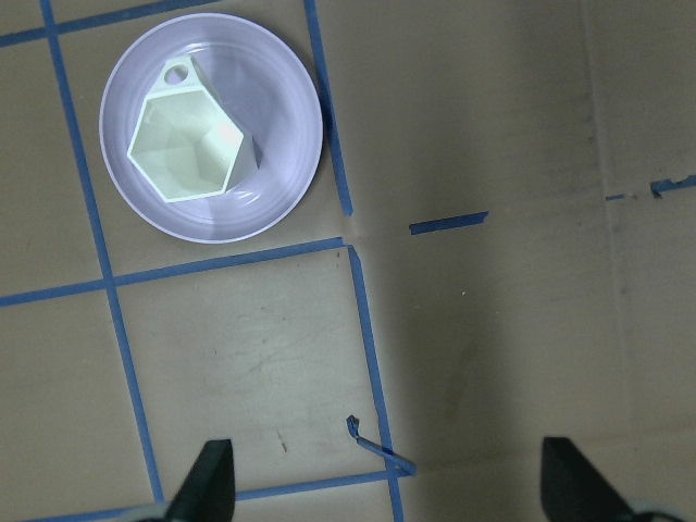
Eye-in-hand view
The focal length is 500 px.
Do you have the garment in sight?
Nope
What's the range from the camera to the plate at (x=276, y=179), in centimetres? Use a full sentence.
The z-distance from the camera to the plate at (x=276, y=179) is 47.0 cm.
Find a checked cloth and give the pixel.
This image doesn't seem to have a checked cloth in it.
Tell me the distance from the viewpoint to the cup. [centimetres] Use a full sentence.
The z-distance from the camera to the cup is 44.5 cm.
